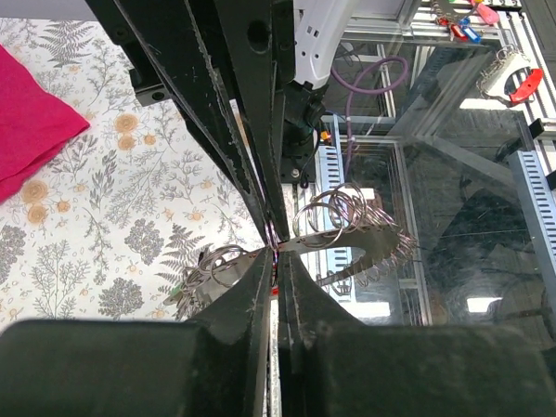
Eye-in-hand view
nearest to cam (pixel 215,37|pixel 329,45): pixel 215,37
pixel 283,221 camera range (cm): 15.1
distance from pixel 184,92 to pixel 329,45 (cm): 39.0
3D distance between pixel 283,221 and pixel 215,37 (cm): 7.3
pixel 337,19 distance from viewpoint (cm): 44.1
pixel 184,92 camera depth (cm): 12.4
pixel 249,371 depth value (cm): 5.9
pixel 96,272 distance from lens (cm): 53.1
